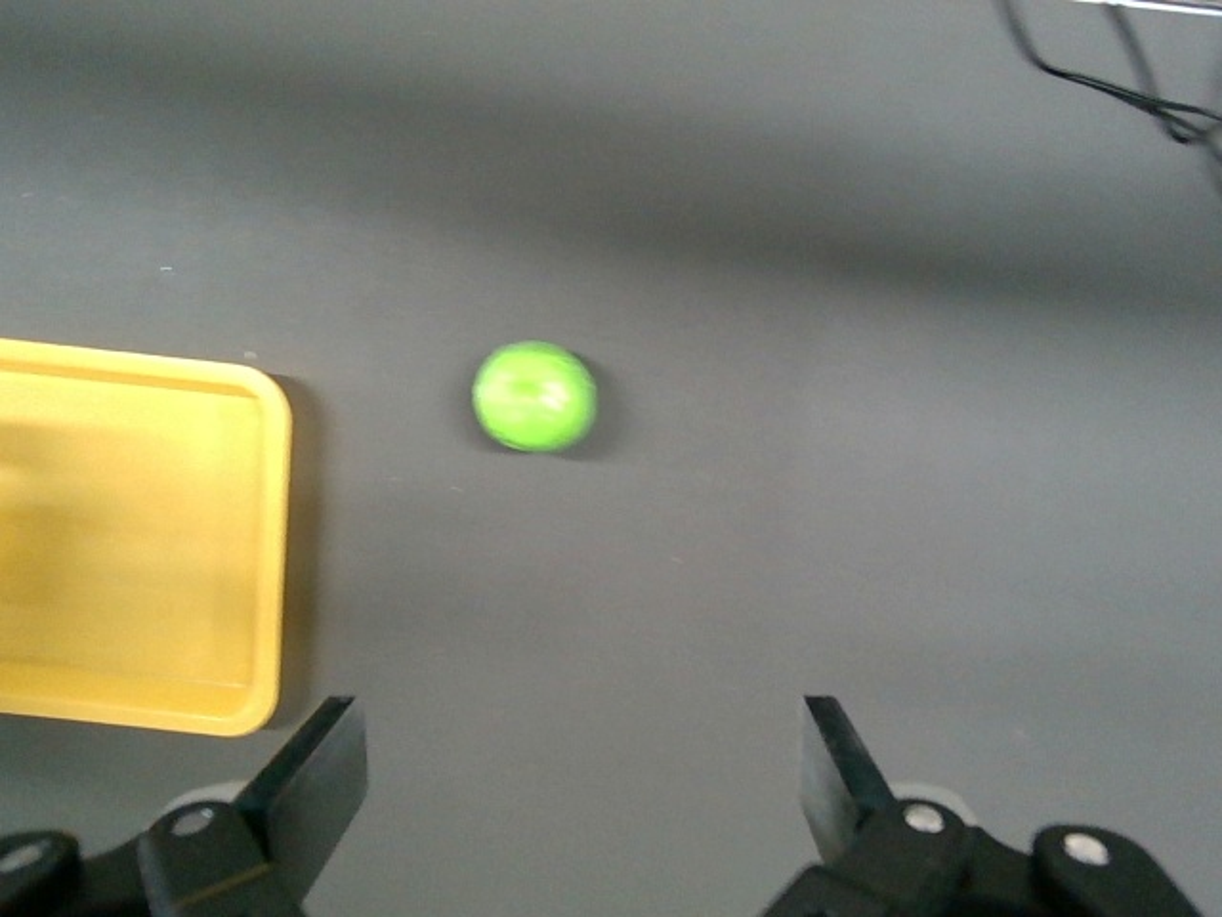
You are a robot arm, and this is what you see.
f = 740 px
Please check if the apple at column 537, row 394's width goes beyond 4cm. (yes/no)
Yes

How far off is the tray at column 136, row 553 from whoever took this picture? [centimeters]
54

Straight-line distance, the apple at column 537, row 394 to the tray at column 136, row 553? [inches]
13

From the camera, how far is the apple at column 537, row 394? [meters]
0.45

